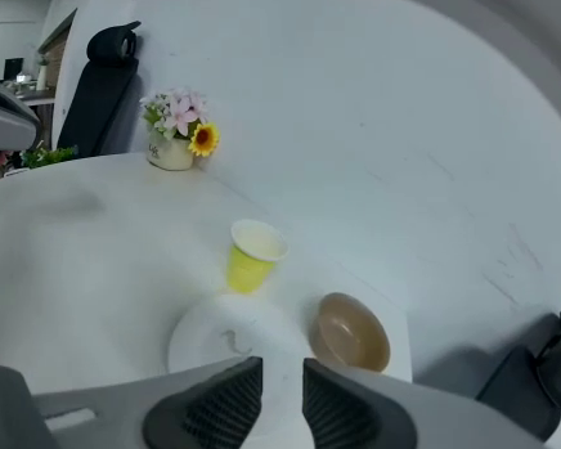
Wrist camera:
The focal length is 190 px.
Question: what's the real distance the plate at column 221, row 335 to pixel column 133, row 283
Answer in inches. Digits only. If it isn't there, say null.
Answer: 4.7

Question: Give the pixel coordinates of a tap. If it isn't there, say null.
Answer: null

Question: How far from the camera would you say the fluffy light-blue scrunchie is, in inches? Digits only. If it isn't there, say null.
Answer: null

